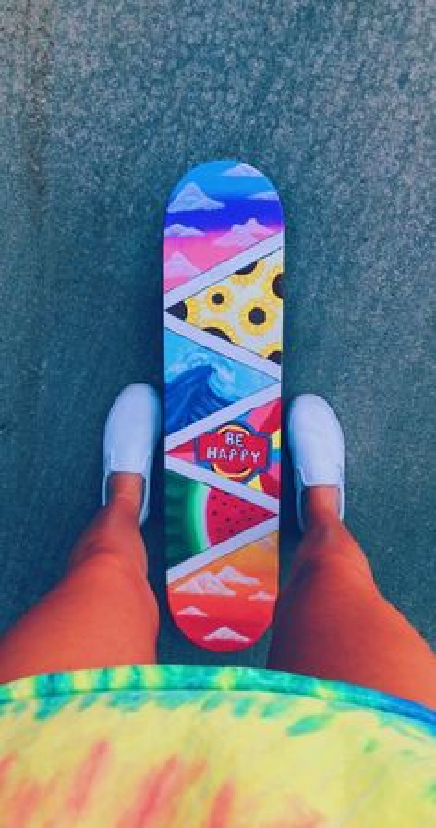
What is the distance between the camera and the skateboard? Answer: The camera depth at the skateboard is 6.8 ft.
What is the distance between the camera and the white sneaker at (132,437)? Answer: The camera depth at the white sneaker at (132,437) is 6.8 ft.
What is the distance between the camera and point (230,599)? Answer: The camera depth at point (230,599) is 6.9 ft.
